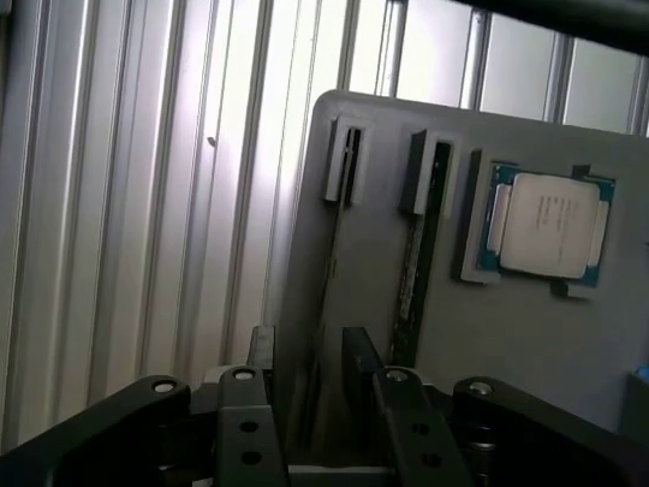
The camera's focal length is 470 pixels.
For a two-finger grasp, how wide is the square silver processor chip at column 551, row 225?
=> 0.039m
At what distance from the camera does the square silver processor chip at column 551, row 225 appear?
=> 0.200m
